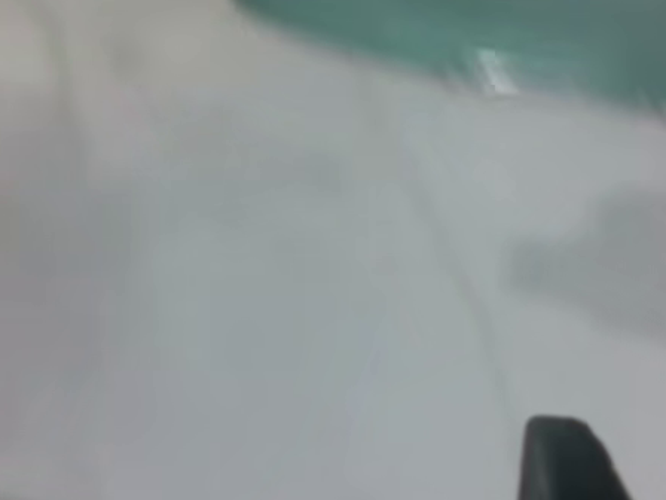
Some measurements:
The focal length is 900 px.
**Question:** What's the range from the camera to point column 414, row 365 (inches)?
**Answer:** 15.8 inches

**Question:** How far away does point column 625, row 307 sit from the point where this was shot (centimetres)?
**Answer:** 38.0 centimetres

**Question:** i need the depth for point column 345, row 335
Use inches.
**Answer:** 16.0 inches

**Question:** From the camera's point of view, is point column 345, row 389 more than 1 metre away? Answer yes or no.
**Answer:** no

